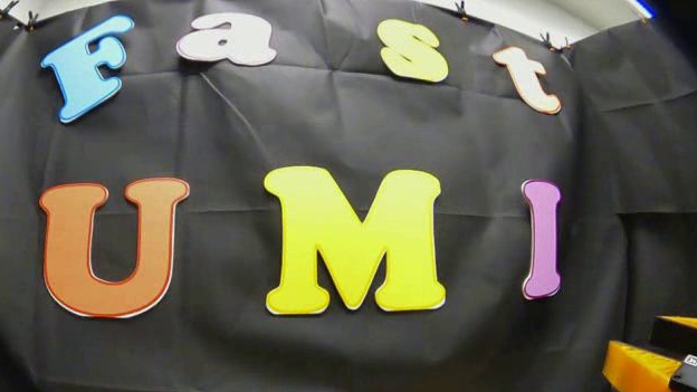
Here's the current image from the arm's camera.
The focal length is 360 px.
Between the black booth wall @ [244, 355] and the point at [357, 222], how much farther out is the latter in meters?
The point at [357, 222] is 0.125 meters farther back.
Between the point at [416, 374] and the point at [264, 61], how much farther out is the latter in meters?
The point at [264, 61] is 0.120 meters farther back.
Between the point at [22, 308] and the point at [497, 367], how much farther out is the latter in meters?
The point at [497, 367] is 0.225 meters farther back.
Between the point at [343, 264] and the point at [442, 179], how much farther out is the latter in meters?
The point at [442, 179] is 0.121 meters farther back.
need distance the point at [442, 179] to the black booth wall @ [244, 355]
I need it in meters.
I'd say 0.541 meters.
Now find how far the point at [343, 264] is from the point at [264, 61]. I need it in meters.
It's about 0.495 meters.
